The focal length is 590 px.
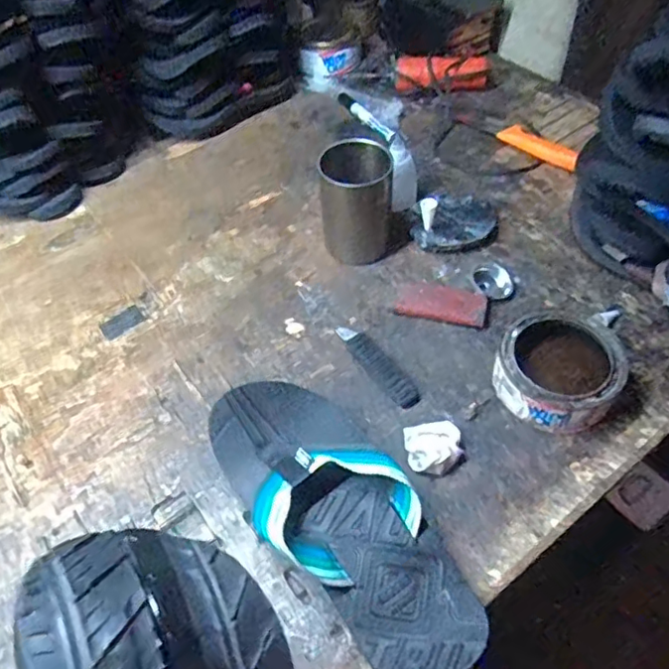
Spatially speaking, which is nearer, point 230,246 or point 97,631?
point 97,631

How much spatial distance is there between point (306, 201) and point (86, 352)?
309 mm

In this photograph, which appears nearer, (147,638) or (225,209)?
(147,638)

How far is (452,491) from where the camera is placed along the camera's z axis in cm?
48.7

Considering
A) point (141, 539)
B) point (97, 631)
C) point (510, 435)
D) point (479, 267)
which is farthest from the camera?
point (479, 267)

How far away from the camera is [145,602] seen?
0.894 feet

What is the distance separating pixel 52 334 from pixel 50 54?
30.4 cm

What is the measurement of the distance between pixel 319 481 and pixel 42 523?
23.8cm

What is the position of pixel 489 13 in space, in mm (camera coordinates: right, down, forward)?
(231, -477, 882)

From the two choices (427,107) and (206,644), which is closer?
(206,644)

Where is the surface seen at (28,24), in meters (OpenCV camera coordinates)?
(-0.313, -0.317, 0.607)

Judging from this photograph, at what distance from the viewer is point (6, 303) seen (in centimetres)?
66.1

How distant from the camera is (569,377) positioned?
0.533m

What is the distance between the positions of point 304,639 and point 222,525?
10.9 centimetres

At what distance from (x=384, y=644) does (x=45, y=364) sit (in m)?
0.424

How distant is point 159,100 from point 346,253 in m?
0.356

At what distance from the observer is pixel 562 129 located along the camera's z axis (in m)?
0.803

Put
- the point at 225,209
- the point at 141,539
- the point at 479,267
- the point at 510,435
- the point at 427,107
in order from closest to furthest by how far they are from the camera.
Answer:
1. the point at 141,539
2. the point at 510,435
3. the point at 479,267
4. the point at 225,209
5. the point at 427,107

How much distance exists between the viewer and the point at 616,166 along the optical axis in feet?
1.800

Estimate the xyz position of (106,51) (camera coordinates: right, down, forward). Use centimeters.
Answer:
(-26.3, -32.8, 68.7)

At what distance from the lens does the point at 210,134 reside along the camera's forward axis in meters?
0.847

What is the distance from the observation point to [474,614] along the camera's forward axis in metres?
0.400

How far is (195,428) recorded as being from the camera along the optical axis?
0.539 metres
